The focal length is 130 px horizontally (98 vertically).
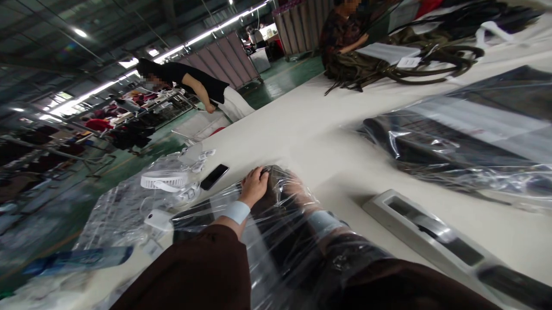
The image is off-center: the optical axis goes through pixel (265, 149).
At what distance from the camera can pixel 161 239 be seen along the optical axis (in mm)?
526

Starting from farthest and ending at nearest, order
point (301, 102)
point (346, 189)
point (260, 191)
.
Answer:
point (301, 102)
point (346, 189)
point (260, 191)

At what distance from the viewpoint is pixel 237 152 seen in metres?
0.727

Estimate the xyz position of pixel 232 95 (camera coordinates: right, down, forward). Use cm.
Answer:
(-29.5, -65.1, 120.8)

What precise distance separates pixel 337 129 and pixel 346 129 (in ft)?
0.114

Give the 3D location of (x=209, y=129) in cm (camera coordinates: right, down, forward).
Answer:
(-70.6, -34.2, 168.8)

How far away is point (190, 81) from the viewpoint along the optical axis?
41.19 inches

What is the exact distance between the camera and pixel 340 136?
1.751ft

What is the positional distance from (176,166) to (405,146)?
1.091 m

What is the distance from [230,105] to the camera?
125.8 cm

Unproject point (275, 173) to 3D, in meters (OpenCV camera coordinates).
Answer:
(0.031, 0.097, 0.413)

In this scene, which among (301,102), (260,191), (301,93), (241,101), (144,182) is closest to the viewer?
(260,191)

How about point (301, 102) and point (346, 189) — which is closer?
point (346, 189)

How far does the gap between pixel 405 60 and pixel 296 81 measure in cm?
370.8

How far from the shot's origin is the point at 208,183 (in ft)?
2.140

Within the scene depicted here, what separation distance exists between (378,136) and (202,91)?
1.259 m

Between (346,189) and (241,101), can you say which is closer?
(346,189)

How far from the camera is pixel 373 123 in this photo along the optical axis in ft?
1.422

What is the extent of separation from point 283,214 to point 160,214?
0.569 m

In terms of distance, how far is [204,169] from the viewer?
730mm

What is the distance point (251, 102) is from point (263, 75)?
1.015 meters

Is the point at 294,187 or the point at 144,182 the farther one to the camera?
the point at 144,182

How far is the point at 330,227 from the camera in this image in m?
0.259
